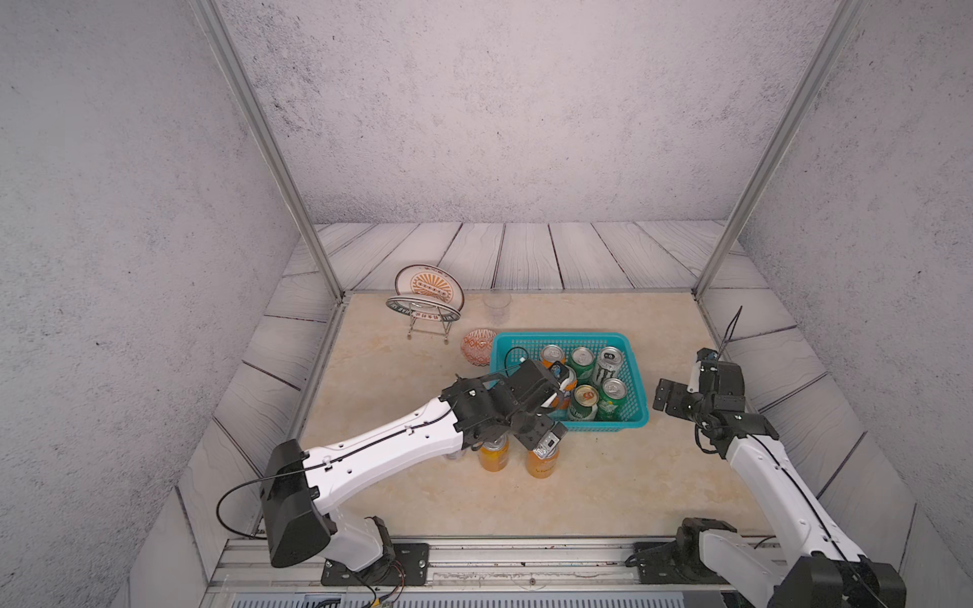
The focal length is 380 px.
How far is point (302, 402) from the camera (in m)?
1.04
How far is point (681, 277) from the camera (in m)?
1.24
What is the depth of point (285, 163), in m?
0.94
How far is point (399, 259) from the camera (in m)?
1.17
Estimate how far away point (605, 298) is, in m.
1.23
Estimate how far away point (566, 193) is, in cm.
100.9
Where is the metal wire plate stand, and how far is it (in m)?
(438, 320), 1.087 m
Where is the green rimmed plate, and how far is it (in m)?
(416, 306), 1.026 m
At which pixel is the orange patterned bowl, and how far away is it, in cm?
(476, 344), 107.3 cm
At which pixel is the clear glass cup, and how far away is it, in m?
(498, 302), 1.091 m
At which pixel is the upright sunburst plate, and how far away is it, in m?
(423, 280), 1.055 m
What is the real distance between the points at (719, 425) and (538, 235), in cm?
69.2
